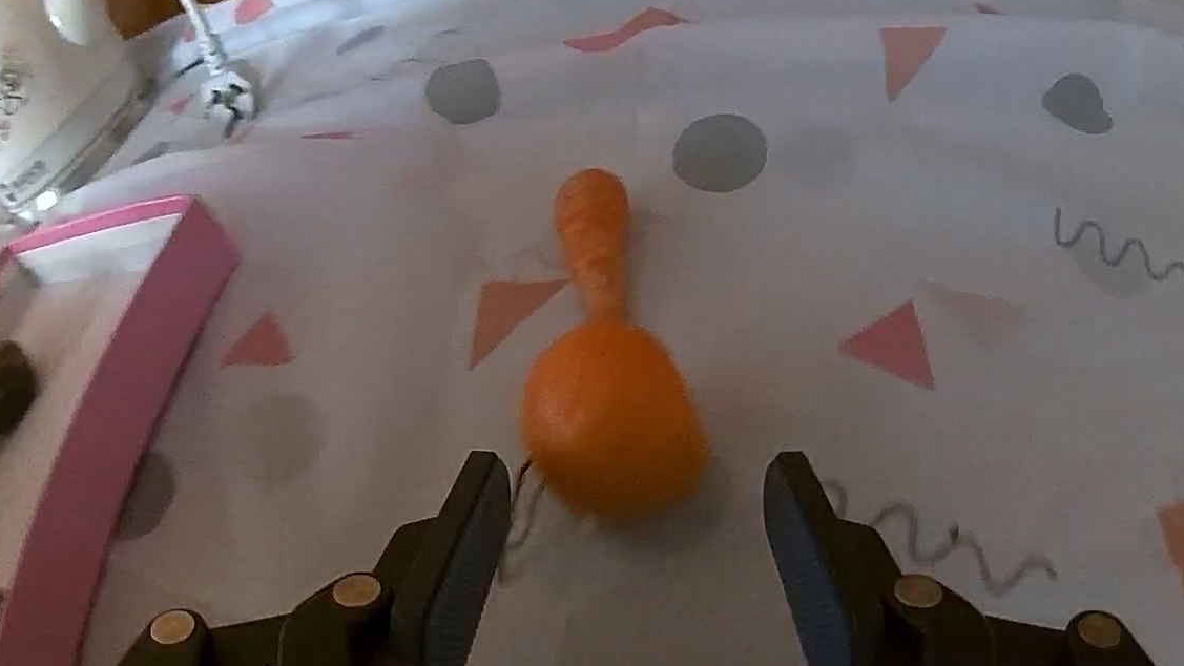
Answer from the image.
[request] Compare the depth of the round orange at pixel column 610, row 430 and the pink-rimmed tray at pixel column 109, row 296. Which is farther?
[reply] The pink-rimmed tray.
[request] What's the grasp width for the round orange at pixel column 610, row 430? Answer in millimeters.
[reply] Approximately 33 millimeters.
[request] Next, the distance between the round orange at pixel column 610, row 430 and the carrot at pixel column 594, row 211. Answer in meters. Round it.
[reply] roughly 0.08 meters
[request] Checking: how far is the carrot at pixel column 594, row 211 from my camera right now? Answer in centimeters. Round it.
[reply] Somewhere near 18 centimeters.
